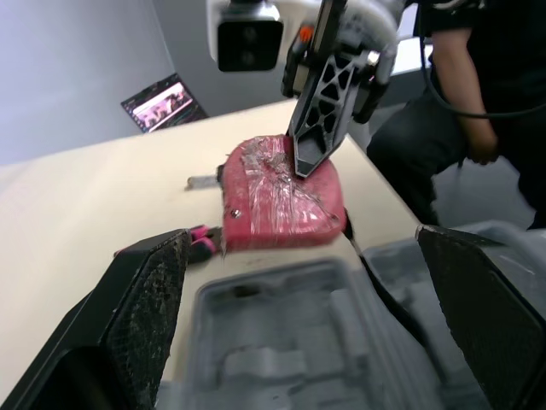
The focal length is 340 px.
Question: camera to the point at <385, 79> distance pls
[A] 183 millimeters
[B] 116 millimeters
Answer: [A]

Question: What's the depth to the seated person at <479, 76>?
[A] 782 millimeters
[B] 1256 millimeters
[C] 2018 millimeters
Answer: [A]

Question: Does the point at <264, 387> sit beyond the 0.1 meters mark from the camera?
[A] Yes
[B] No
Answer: [A]

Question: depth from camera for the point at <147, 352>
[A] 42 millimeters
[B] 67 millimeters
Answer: [B]

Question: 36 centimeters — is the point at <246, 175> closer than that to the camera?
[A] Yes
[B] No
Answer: [A]

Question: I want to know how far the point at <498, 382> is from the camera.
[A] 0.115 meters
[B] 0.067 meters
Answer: [B]

